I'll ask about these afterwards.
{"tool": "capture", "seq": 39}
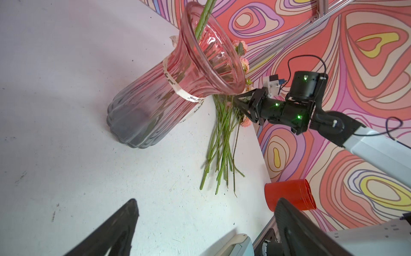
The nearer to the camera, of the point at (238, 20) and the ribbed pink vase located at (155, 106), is the ribbed pink vase located at (155, 106).
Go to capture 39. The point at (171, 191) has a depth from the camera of 29.1 cm.
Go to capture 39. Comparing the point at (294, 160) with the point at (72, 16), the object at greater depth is the point at (294, 160).
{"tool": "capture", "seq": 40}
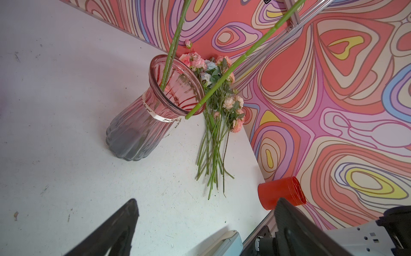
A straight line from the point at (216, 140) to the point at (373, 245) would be 43.1 cm long.
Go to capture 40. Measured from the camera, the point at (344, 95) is 59.1 cm away.
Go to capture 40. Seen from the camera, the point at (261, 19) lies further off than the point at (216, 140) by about 10.7 cm.
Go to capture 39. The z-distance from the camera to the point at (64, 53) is 23.3 cm.
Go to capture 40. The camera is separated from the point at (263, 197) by 61.6 cm.
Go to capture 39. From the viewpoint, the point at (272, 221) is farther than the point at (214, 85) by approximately 43.0 cm.
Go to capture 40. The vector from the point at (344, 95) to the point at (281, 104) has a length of 24.2 cm.
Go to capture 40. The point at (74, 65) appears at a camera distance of 32.8 cm.
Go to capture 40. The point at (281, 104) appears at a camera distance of 75.5 cm.
